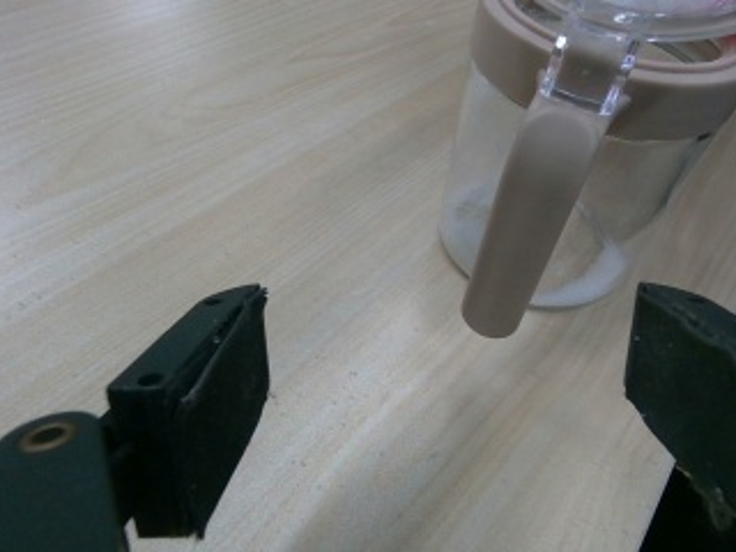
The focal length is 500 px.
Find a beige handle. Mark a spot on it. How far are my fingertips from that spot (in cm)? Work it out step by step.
Where the fingertips would meet: at (454, 304), depth: about 11.2 cm
Beige handle: at (560, 134), depth: about 10.8 cm
Forward = object depth - fingertip depth = 10.8 - 11.2 = -0.4 cm
Right of the fingertips: about 2.3 cm
Down from the fingertips: about -3.7 cm
Total distance = sqrt(forward^2 + right^2 + down^2) = sqrt((-0.4)^2 + 2.3^2 + (-3.7)^2) = 4.4 cm
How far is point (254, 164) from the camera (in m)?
0.224
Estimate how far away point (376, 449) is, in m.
0.145
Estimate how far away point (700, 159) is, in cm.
27.1
